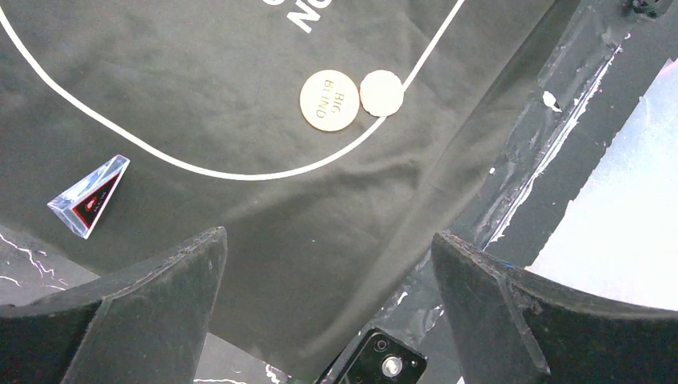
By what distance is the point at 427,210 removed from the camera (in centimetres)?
32.4

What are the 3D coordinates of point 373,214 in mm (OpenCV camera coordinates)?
(37, 17, 315)

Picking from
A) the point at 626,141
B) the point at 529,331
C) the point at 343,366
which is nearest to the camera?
the point at 529,331

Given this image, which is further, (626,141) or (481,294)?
(626,141)

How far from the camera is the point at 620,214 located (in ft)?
1.192

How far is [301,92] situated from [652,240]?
40.9 cm

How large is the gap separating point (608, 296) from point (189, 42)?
0.485m

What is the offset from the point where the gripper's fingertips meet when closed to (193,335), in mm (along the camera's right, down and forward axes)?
(-45, 30, -33)

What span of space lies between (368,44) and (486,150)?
0.148 m

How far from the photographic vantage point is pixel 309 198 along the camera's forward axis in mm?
302

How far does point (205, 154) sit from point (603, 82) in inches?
15.29

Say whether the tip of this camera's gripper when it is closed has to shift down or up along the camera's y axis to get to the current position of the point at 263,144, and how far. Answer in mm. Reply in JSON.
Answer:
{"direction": "up", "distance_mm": 60}

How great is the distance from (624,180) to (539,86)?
0.142 meters

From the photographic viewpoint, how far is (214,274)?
0.138m

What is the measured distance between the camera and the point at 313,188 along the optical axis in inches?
11.89

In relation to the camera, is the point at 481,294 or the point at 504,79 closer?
the point at 481,294

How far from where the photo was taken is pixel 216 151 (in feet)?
0.933

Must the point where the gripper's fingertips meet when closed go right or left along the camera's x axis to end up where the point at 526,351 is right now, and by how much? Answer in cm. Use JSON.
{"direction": "right", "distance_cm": 4.6}

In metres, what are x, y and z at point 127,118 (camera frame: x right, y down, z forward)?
(-0.162, -0.061, 0.270)

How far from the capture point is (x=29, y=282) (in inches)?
10.62

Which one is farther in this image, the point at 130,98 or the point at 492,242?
the point at 492,242

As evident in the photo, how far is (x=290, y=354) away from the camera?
0.314 m

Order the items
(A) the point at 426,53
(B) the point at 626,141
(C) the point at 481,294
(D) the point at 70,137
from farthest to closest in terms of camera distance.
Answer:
1. (B) the point at 626,141
2. (A) the point at 426,53
3. (D) the point at 70,137
4. (C) the point at 481,294

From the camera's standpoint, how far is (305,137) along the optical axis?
0.296 m

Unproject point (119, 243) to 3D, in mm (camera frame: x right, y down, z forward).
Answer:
(-173, 39, 278)

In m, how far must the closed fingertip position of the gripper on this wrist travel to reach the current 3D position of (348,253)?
0.170

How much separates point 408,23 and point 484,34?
7.4 centimetres
